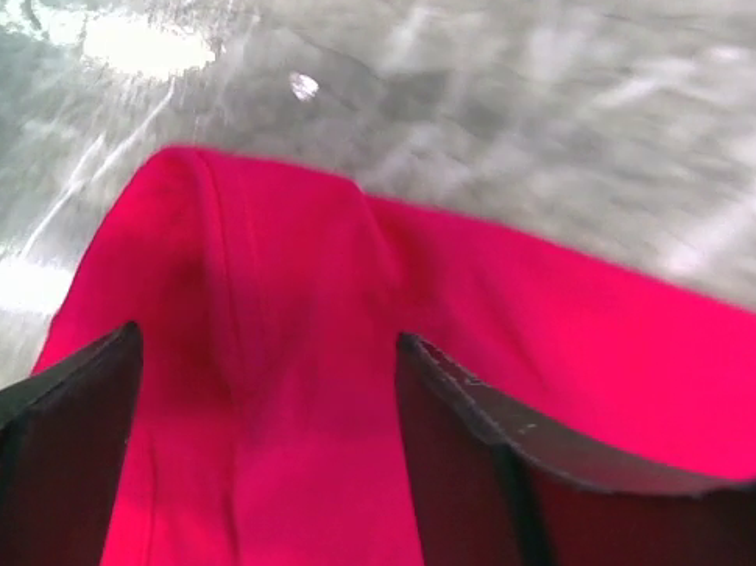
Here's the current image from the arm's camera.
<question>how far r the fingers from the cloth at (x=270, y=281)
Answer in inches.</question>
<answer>Around 1.0 inches</answer>
